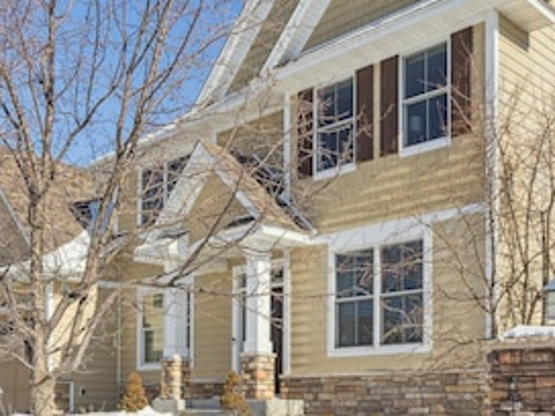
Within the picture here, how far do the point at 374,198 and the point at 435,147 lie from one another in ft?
4.18

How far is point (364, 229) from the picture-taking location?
1448 cm

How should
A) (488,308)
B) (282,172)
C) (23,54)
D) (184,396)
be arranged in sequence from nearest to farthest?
(23,54), (282,172), (488,308), (184,396)

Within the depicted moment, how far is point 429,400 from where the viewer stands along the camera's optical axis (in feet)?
43.7

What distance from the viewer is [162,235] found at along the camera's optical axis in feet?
47.6

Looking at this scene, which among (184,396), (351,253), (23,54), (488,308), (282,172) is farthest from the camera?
(184,396)

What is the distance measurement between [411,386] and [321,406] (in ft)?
5.67

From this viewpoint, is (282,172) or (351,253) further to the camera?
(351,253)

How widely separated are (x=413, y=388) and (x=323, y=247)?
8.72ft

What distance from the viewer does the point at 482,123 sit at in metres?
12.9

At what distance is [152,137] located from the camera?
27.5 ft

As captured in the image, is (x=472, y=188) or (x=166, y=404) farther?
(x=166, y=404)

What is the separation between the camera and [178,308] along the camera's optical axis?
1754 centimetres

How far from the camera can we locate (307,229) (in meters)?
15.2

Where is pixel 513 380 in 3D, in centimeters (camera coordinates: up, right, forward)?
(-117, 160, 675)

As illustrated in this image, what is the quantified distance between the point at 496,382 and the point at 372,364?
732cm

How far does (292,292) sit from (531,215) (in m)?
4.20

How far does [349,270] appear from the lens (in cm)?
1467

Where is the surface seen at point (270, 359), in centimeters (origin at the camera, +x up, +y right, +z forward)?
(-232, -11, 1517)

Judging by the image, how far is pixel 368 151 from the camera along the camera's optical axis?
576 inches

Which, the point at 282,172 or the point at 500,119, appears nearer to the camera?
the point at 282,172

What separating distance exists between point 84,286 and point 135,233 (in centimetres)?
58

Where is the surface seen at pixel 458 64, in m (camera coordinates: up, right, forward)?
(1.97, 2.48, 13.58)
